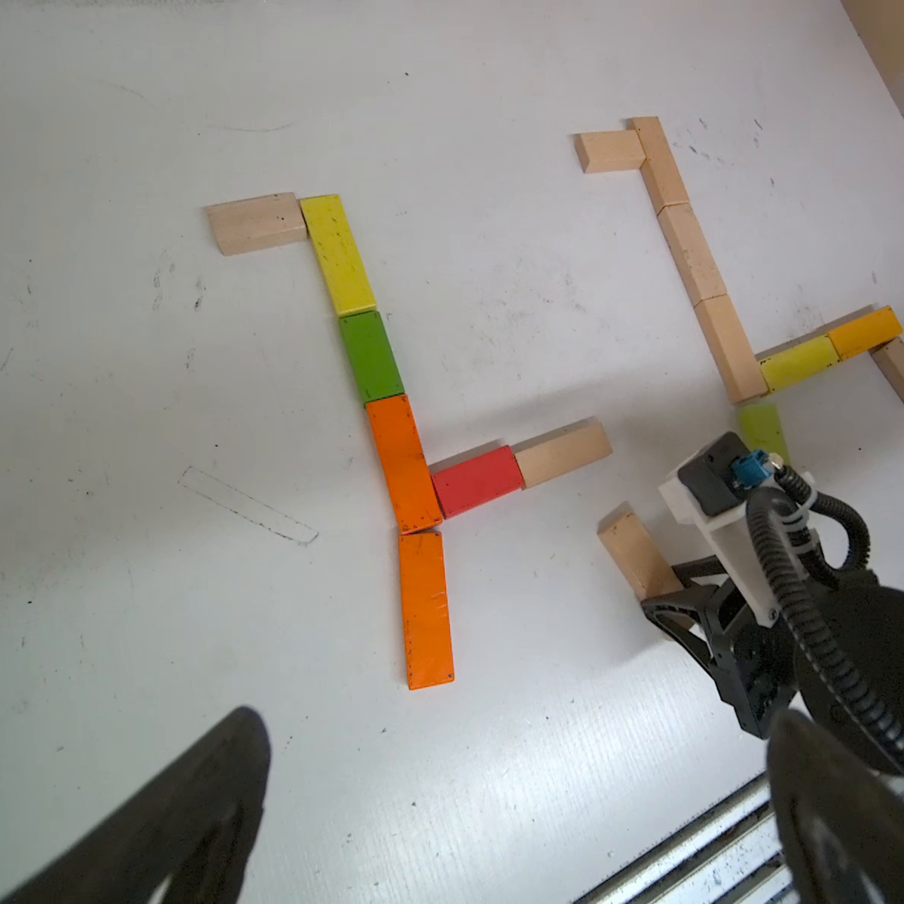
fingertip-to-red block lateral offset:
left: 1.1 inches
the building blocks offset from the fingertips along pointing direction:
9.3 inches
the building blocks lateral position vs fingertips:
left: 3.0 inches
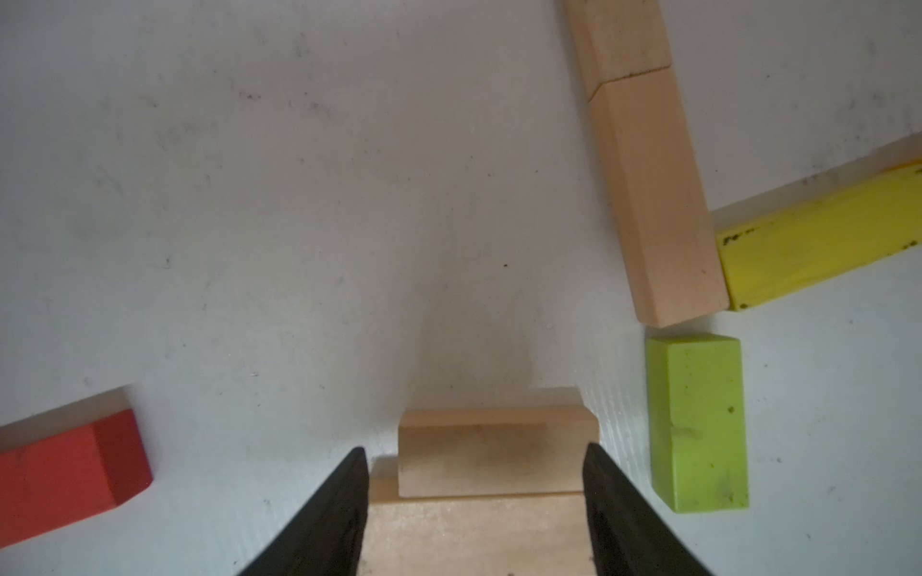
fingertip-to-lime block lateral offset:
right: 3.4 inches
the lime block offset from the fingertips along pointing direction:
1.0 inches
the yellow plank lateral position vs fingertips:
right: 5.3 inches
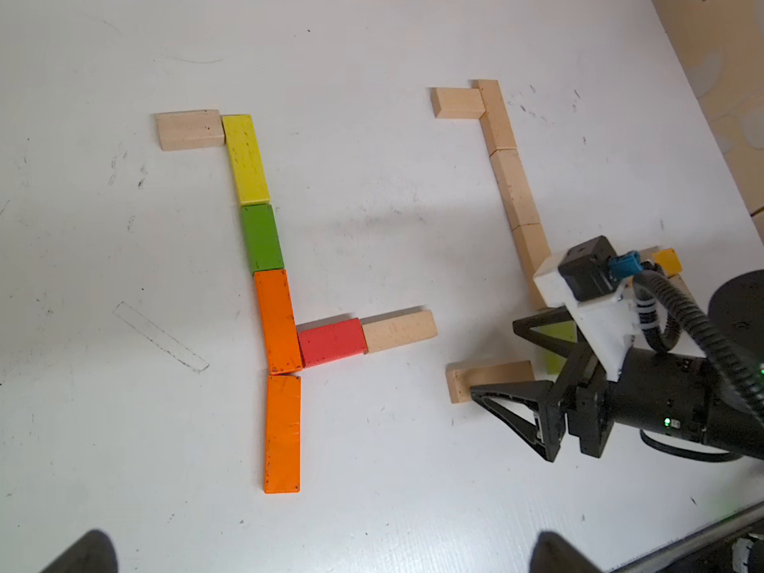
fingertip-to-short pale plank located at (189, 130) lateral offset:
left: 5.0 inches
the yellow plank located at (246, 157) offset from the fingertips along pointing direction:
14.3 inches
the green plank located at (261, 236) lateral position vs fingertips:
left: 2.2 inches
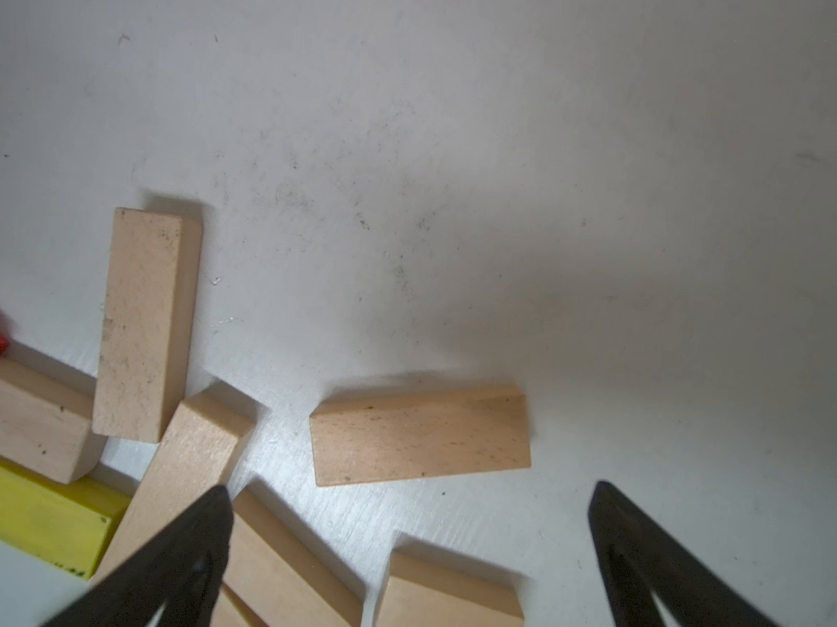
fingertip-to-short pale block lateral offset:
right: 0.3 inches
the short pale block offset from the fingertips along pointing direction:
2.0 inches
